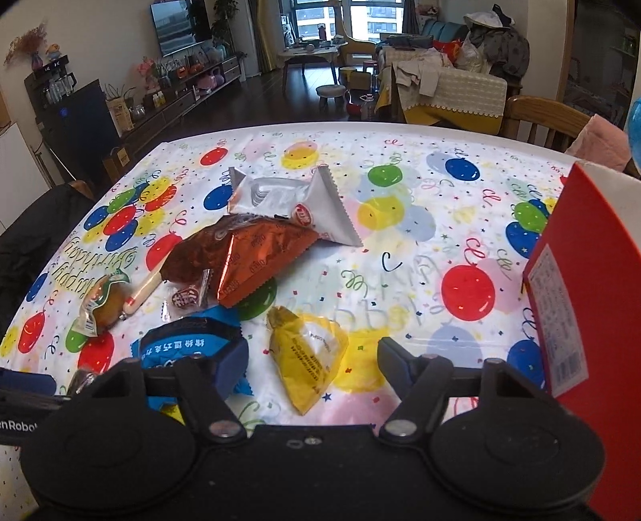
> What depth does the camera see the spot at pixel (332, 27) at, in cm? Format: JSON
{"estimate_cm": 328.4}
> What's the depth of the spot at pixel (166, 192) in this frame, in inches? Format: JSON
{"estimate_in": 13.1}
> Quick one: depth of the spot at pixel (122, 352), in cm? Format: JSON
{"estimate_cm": 19.2}
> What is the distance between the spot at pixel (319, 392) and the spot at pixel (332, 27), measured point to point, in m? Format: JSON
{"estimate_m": 4.839}
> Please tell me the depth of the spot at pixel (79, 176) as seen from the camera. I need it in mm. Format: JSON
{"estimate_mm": 1575}
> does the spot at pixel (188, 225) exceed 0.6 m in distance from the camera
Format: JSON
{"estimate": false}
